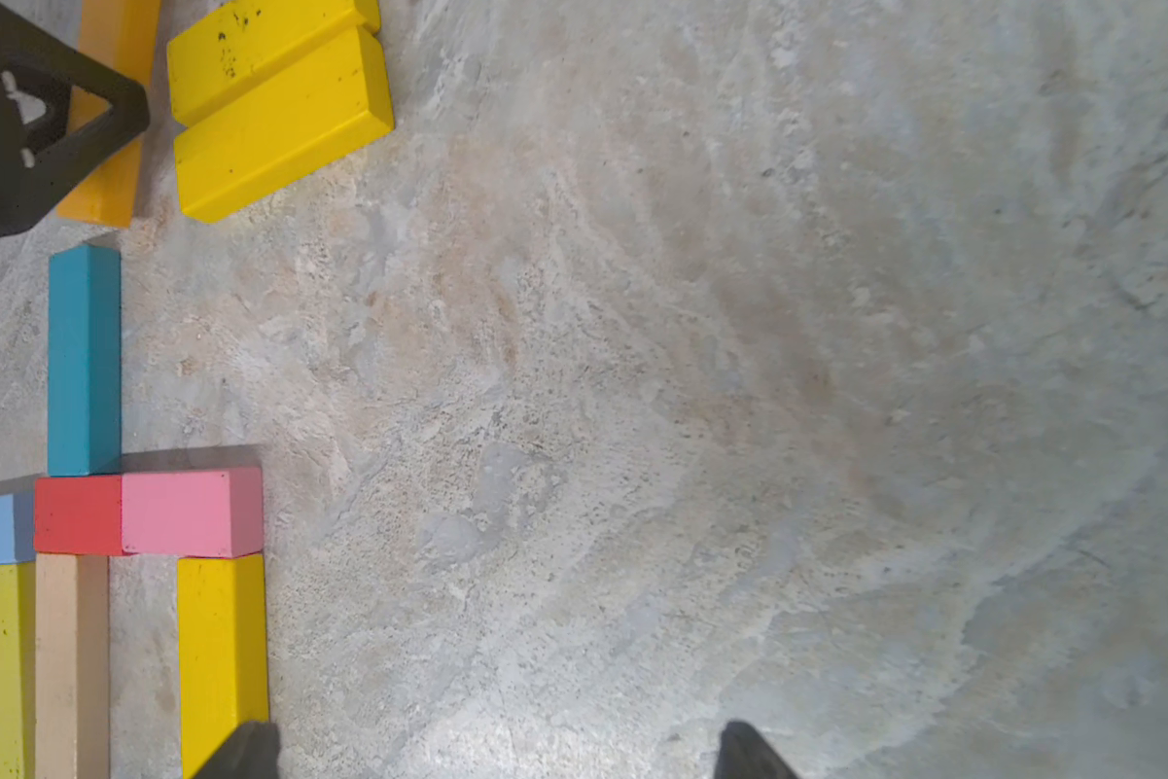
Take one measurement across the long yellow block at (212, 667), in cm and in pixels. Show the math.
Actual span ≈ 3.1 cm
Edges: (180, 668), (266, 666)
Span in the image = √((266 - 180)² + (668 - 666)²) = 86 px
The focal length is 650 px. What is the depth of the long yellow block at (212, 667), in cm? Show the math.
Depth = focal length × actual span / span in the image = 650 × 3.1 / 86 = 23.4 cm
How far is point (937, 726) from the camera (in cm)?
14.3
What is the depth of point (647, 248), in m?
0.177
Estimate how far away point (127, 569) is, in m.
0.274
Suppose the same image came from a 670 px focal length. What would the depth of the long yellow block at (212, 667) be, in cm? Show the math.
Depth = focal length × actual span / span in the image = 670 × 3.1 / 86 = 24.2 cm
